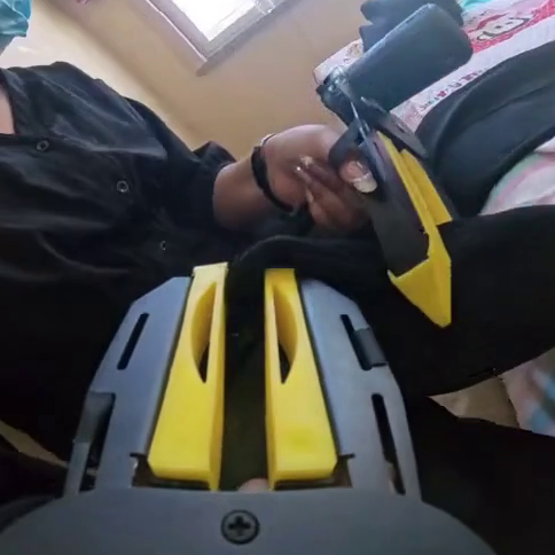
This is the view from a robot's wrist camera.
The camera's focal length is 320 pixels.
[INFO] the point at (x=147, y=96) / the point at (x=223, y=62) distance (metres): 0.43
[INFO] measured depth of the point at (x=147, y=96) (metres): 1.43
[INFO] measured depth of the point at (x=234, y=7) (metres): 1.30
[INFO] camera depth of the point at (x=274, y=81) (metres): 1.48
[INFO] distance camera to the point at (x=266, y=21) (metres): 1.29
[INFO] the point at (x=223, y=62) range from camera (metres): 1.39
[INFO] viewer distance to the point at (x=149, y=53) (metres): 1.30
